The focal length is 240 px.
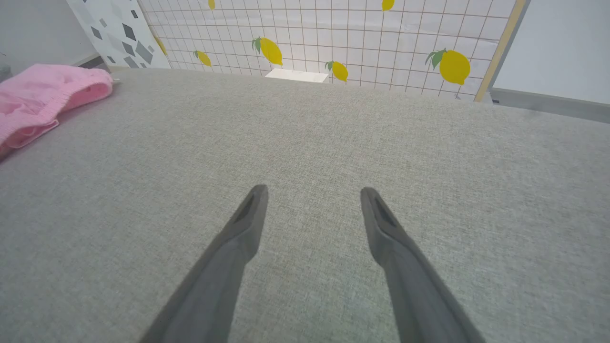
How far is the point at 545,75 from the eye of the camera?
641mm

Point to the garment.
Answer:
(43, 95)

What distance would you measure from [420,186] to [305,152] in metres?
0.089

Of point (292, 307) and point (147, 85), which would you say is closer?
point (292, 307)

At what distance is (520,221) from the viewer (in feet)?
0.456

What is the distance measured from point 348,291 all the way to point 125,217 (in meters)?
0.159

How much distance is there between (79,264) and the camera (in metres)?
0.145

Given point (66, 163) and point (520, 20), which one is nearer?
point (66, 163)

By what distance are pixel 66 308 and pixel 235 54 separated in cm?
87.8

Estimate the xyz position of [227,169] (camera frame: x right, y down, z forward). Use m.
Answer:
(-0.061, -0.001, 0.188)

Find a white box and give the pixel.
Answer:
[297,75]

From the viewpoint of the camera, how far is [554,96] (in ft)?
2.191

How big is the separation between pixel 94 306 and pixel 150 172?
0.102 meters

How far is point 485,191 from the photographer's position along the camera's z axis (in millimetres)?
155

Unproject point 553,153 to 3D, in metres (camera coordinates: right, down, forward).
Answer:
(0.196, -0.014, 0.176)

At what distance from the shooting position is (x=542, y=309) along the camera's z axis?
0.351 feet

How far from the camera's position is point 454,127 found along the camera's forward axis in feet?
0.670

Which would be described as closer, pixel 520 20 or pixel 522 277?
pixel 522 277

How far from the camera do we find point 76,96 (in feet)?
0.921

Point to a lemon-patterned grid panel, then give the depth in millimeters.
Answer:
[333, 38], 664 millimeters
